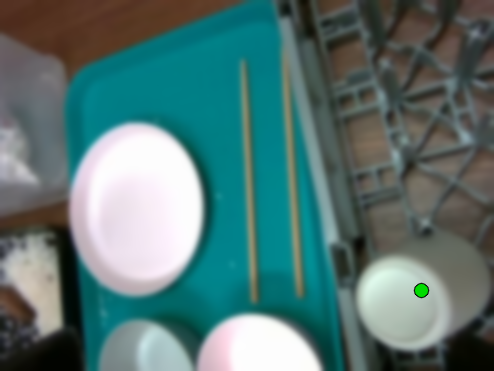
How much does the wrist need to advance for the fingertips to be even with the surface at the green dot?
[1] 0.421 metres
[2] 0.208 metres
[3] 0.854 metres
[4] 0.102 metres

[4]

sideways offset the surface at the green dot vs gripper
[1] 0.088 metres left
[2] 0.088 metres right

[2]

